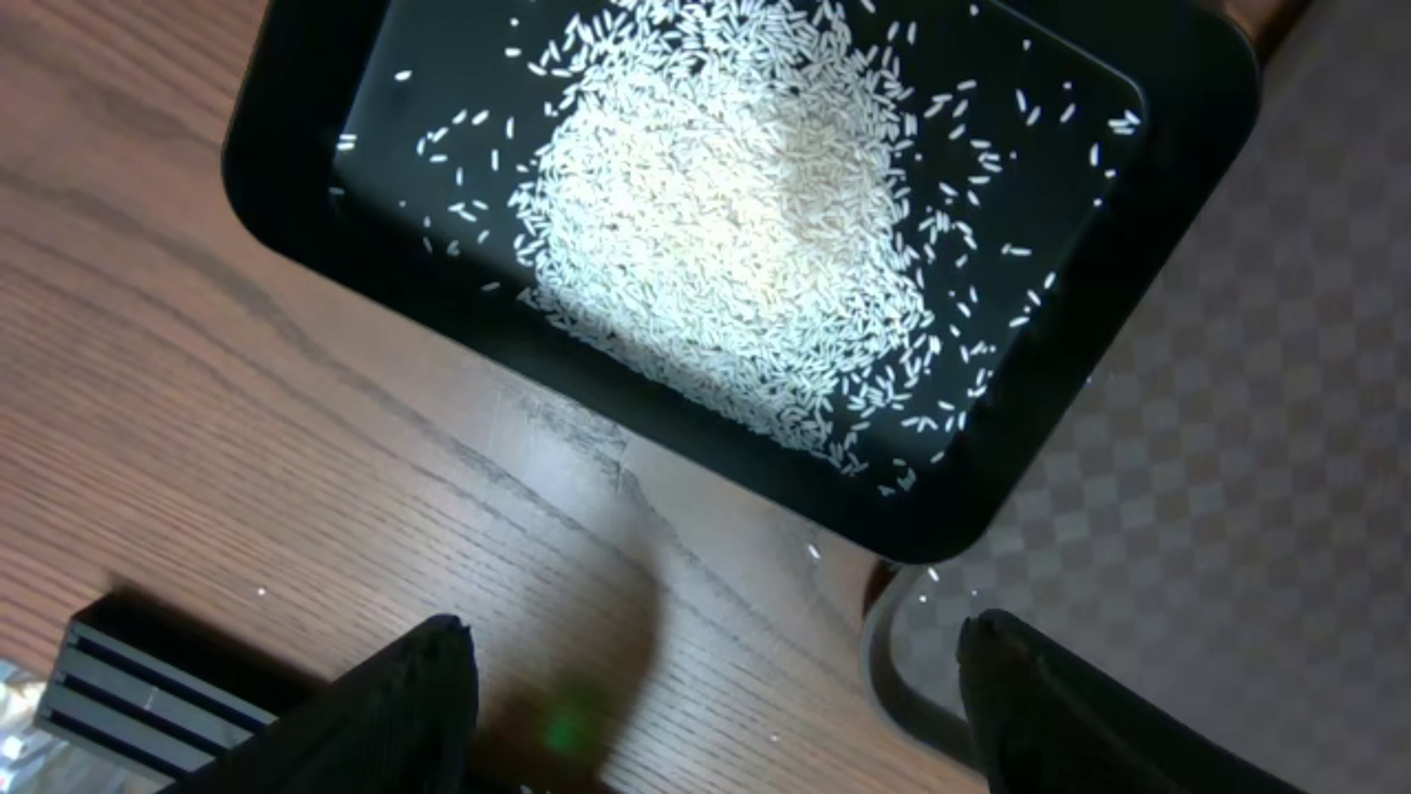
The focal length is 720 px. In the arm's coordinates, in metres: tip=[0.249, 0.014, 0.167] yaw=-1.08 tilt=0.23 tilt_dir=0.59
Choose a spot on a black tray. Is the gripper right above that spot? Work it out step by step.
Black tray: pixel (1162, 58)
Where the gripper would land: (719, 383)
Offset right in the image ≈ 0.136 m
Offset up in the image ≈ 0.111 m
Image right, in the arm's axes = (cos(yaw), sin(yaw)) = (cos(-1.08), sin(-1.08)) = (0.471, -0.882)
Image up, in the arm's axes = (-sin(yaw), cos(yaw)) = (0.882, 0.471)
Move = offset right × image right + offset up × image up = 0.136 × (0.471, -0.882) + 0.111 × (0.882, 0.471) = (0.162, -0.068) m
Target = tip + move = (0.249, 0.014) + (0.162, -0.068) = (0.411, -0.054) m
Length of the move = √(0.162² + (-0.068)²) = 0.176 m
Lined up (within 0.02 m)? 0.176 ≥ 0.02, so no
